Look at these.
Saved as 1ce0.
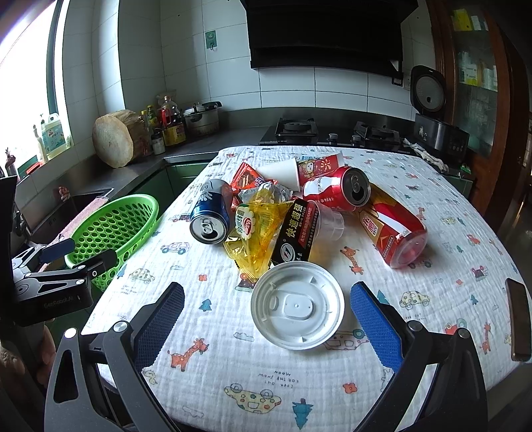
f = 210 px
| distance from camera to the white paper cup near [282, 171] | 38.9cm. |
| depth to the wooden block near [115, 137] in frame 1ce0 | 72.3cm. |
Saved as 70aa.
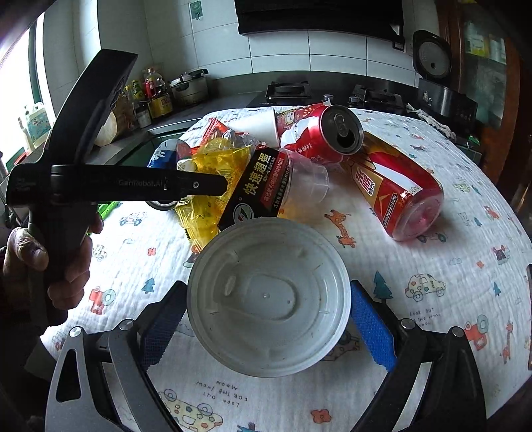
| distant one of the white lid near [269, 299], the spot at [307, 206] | The spot at [307, 206]. |
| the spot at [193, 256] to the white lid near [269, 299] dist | 10.8cm. |
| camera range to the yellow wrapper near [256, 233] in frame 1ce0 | 24.0cm. |
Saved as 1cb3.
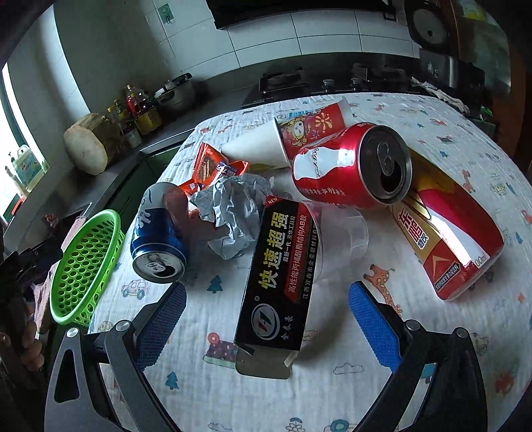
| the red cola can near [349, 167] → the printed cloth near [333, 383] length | 14.9cm. |
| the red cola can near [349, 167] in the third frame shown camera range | 11.5cm. |
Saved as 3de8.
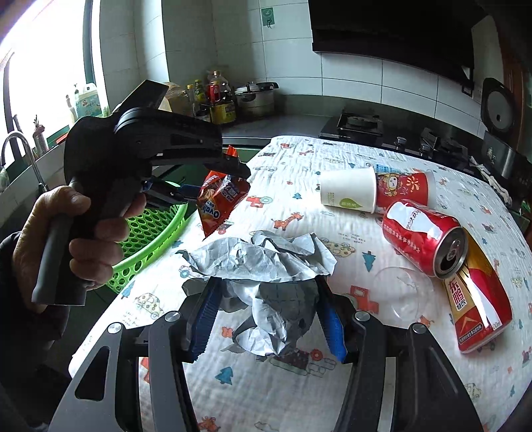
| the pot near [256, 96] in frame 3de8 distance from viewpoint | 87.0cm. |
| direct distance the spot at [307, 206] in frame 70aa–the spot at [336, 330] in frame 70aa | 14.3cm. |
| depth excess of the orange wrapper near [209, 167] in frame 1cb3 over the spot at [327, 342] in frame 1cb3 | 11.5cm. |
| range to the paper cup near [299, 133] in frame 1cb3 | 22.1cm. |
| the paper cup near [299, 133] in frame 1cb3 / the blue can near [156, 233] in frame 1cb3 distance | 18.9cm. |
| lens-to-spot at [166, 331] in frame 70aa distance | 8.2cm. |
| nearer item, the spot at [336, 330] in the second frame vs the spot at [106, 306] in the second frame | The spot at [336, 330] in the second frame. |
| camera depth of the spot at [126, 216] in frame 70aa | 25.6cm. |
